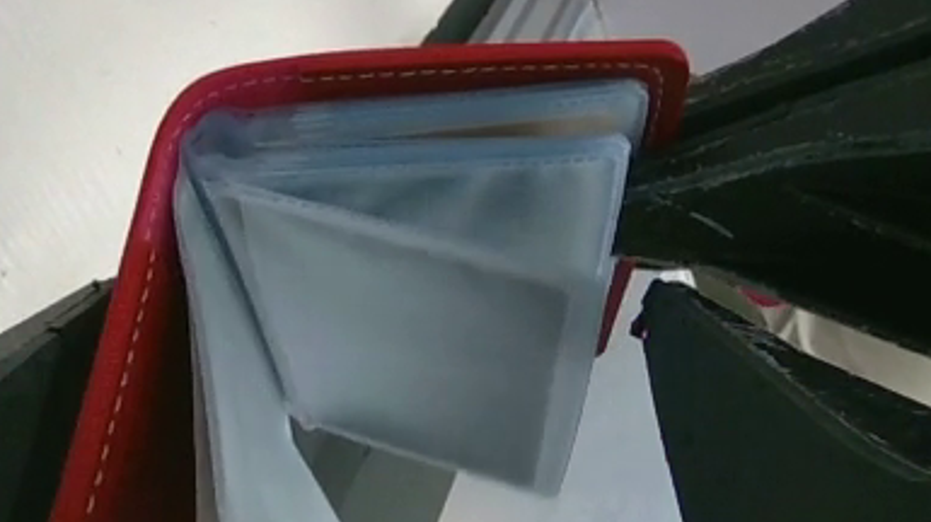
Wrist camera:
1. Imagine someone sliding the card holder at column 110, row 518 over to the thin pale blue-grey credit cards at column 436, row 298. Right or left, in the image?
right
2. In the image, going from the thin pale blue-grey credit cards at column 436, row 298 to the card holder at column 110, row 518, is the direction up or down?
down
